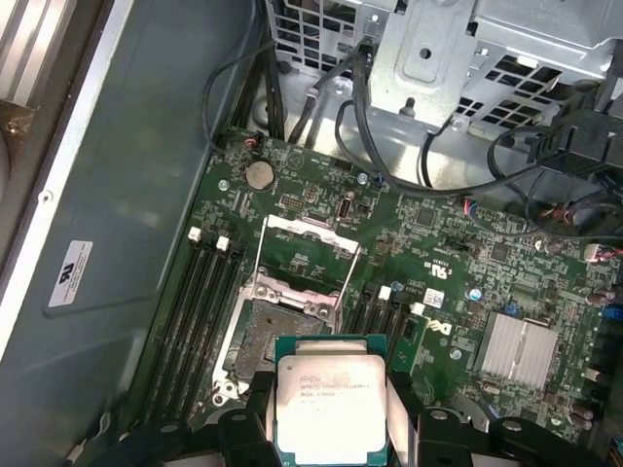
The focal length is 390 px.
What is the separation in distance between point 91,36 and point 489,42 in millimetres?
189

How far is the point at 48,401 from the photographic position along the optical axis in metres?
0.186

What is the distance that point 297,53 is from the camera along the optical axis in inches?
10.97

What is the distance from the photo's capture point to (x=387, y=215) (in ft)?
0.913

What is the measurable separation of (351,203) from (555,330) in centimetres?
16.9

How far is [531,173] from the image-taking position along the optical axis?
0.846 ft

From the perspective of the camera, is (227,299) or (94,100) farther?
(227,299)

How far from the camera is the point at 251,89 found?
0.301 meters

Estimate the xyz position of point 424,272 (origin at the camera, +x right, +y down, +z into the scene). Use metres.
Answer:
(0.082, 0.025, 0.275)

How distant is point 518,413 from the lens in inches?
10.54

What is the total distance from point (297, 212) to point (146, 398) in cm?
17.0

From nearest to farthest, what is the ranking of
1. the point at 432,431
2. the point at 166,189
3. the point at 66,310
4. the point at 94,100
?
the point at 432,431, the point at 94,100, the point at 66,310, the point at 166,189

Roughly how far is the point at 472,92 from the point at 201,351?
0.835 ft

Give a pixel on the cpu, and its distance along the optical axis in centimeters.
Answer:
[331, 404], 15.1 centimeters

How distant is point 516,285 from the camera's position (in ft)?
0.895

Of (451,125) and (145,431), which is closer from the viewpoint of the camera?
(145,431)

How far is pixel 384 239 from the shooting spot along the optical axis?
0.909ft

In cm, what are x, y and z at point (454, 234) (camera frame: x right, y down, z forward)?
(10.4, -0.2, 27.6)
